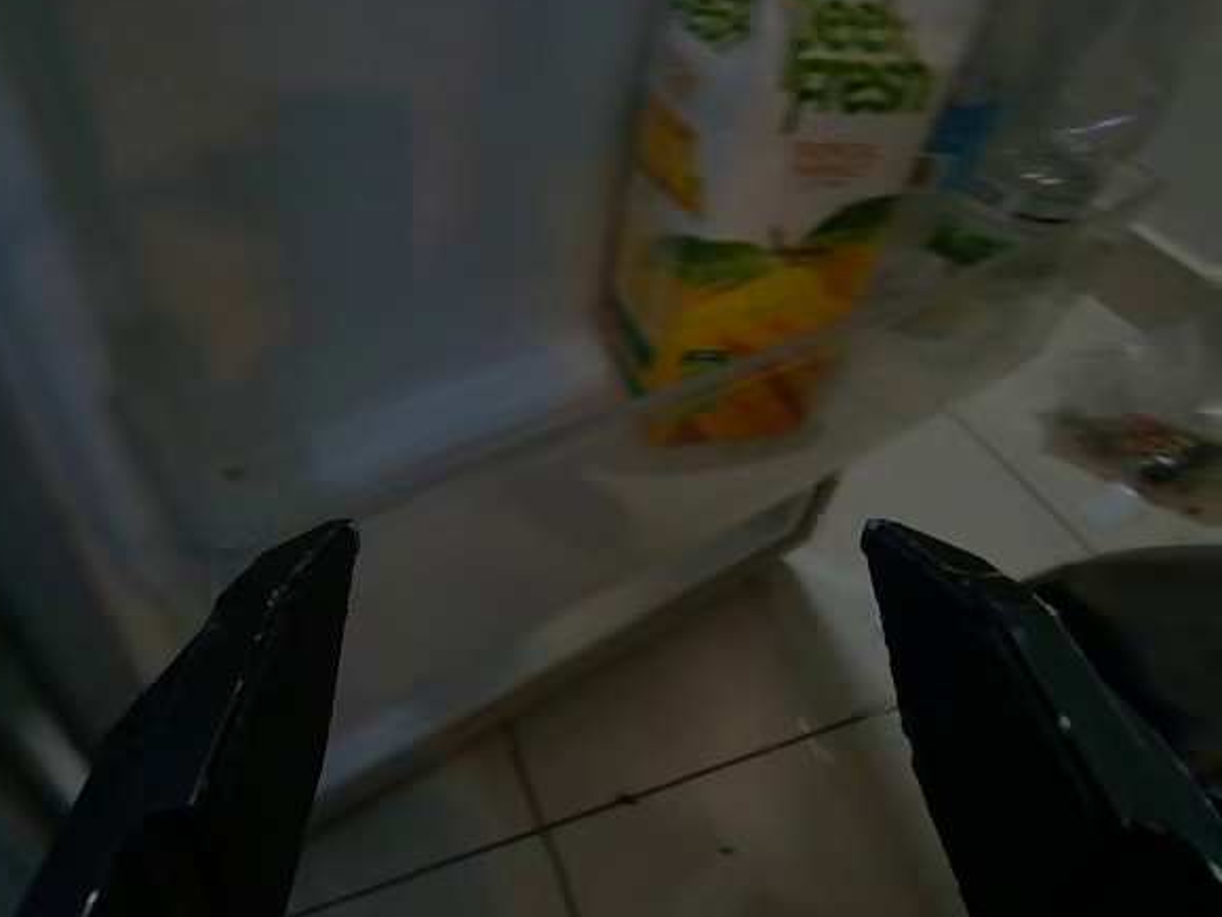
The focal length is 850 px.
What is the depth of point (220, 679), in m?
0.07
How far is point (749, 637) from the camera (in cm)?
75.5
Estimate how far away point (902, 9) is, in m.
0.23
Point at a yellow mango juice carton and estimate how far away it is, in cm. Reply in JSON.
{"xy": [803, 66], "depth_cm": 22.8}
